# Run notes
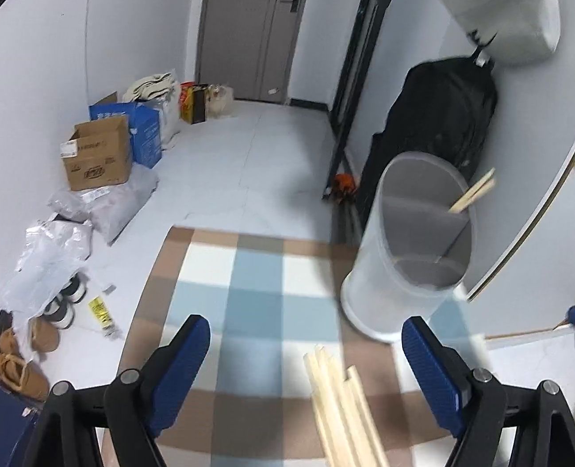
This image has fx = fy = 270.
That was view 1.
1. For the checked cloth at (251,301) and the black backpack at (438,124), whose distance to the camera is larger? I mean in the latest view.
The black backpack.
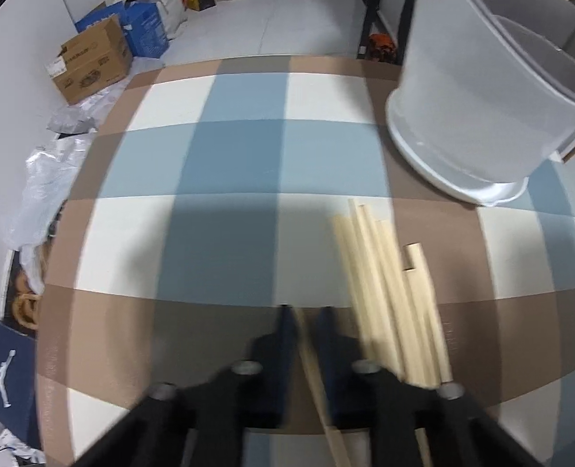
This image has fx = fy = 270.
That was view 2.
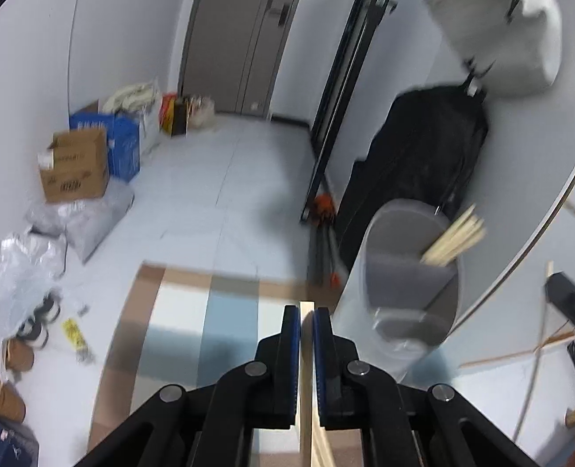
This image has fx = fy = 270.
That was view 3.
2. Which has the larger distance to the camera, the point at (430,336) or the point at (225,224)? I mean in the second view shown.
The point at (225,224).
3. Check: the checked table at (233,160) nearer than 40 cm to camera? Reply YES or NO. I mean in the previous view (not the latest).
YES.
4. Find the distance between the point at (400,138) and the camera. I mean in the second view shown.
15 cm.
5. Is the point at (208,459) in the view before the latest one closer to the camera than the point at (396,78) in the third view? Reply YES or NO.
YES.
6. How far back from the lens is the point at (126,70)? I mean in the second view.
71 cm.
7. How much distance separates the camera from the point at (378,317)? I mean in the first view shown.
26 cm.
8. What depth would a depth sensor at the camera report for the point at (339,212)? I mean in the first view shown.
113 cm.
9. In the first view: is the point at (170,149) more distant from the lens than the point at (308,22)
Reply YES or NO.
NO.
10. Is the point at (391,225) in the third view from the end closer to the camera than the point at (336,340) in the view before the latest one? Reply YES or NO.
NO.
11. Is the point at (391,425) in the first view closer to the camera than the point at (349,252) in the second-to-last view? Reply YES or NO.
NO.
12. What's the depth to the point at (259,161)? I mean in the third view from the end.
142 cm.
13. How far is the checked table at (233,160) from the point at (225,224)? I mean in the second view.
4 cm.
